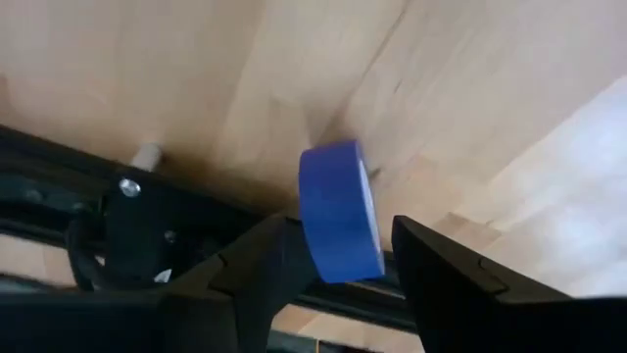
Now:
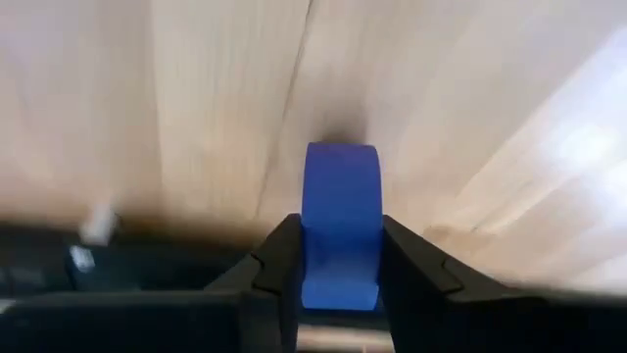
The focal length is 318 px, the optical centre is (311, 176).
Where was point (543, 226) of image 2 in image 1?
[544, 232]
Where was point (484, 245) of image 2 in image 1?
[489, 243]
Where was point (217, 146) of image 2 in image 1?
[288, 99]
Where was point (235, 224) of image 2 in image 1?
[274, 183]
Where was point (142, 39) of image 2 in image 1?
out of view
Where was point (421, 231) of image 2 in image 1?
[440, 220]
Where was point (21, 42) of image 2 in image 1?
out of view
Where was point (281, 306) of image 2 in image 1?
on the gripper
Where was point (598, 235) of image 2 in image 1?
[585, 248]
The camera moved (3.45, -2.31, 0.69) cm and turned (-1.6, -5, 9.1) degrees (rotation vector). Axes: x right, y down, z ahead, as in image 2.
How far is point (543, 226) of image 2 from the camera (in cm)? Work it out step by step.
Same point in image 1: (544, 232)
Lens distortion: small
Without the rotation = (544, 232) rotated by (1.6, 5, -9.1) degrees = (595, 184)
Shift in x = 595 - 543 = 52 px
Pixels from centre = 595 - 311 = 284 px
Depth = (focal length * move right - pixels from centre * move ahead) / shift = (318 * 3.45 - 284 * 0.69) / 52 = (1097.1 - 195.96) / 52 = 901.14 / 52 = 17.3 cm
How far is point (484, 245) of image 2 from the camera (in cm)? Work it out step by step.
Same point in image 1: (489, 243)
Lens distortion: small
Without the rotation = (489, 243) rotated by (1.6, 5, -9.1) degrees = (535, 205)
Shift in x = 535 - 484 = 51 px
Pixels from centre = 535 - 311 = 224 px
Depth = (focal length * move right - pixels from centre * move ahead) / shift = (318 * 3.45 - 224 * 0.69) / 51 = (1097.1 - 154.56) / 51 = 942.54 / 51 = 18.5 cm
